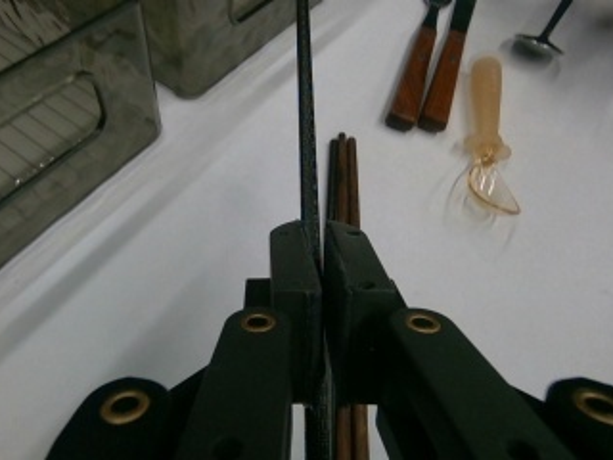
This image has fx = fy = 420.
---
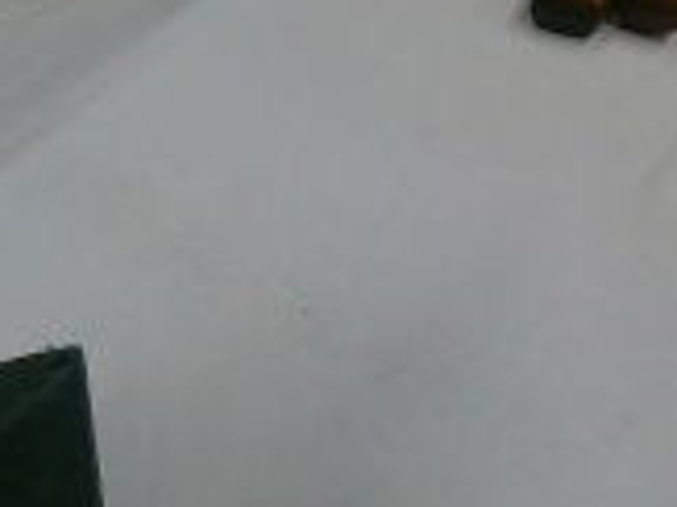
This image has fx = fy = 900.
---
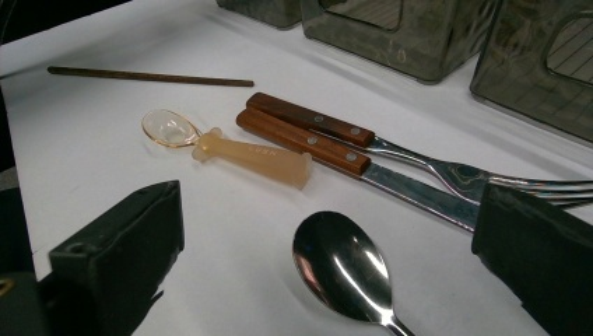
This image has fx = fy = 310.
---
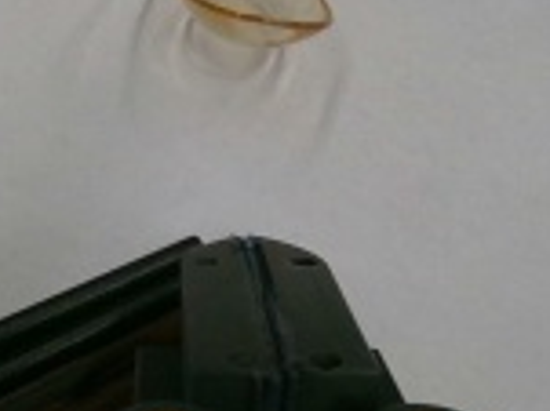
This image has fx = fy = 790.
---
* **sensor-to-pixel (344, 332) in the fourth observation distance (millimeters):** 81
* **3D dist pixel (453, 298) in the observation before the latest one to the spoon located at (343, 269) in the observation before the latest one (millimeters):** 46
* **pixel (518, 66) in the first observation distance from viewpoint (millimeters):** 303
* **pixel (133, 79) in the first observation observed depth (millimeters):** 173
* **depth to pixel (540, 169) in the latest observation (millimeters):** 149
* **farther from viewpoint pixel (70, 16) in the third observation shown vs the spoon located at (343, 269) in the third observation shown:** pixel (70, 16) in the third observation shown
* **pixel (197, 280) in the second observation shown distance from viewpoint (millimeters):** 159
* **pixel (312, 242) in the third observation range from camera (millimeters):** 130
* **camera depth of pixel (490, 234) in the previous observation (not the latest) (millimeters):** 82
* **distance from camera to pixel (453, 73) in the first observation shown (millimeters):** 267
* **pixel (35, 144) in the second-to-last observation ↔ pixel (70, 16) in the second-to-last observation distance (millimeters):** 331
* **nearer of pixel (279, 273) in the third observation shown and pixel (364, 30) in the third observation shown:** pixel (279, 273) in the third observation shown
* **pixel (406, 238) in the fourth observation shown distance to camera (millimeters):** 135
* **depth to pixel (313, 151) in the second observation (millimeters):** 181
